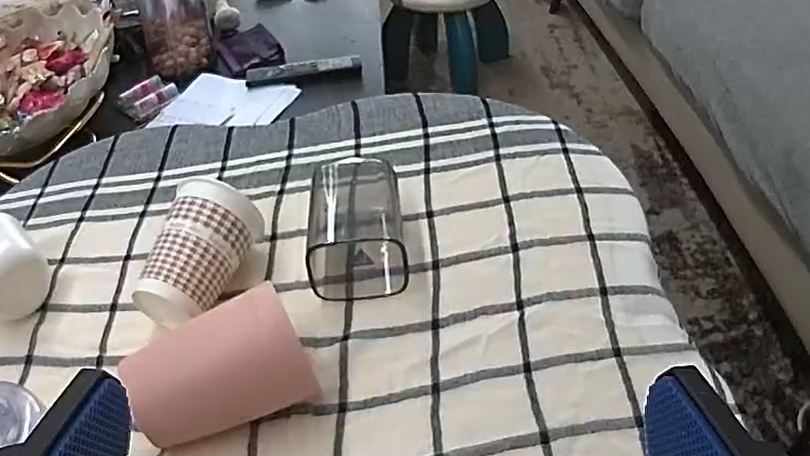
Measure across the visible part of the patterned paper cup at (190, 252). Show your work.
True size ≈ 5.8 cm
Edges: (160, 233), (232, 278)
Size in the image = sqrt((232 - 160)^2 + (278 - 233)^2) = 85 px
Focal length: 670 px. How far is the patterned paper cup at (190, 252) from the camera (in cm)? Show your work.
Distance = focal length * true size / size in the image = 670 * 5.8 / 85 = 45.7 cm
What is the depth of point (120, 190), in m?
0.567
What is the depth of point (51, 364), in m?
0.417
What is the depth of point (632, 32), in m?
1.284
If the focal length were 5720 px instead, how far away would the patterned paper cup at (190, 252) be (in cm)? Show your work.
Distance = focal length * true size / size in the image = 5720 * 5.8 / 85 = 390.3 cm
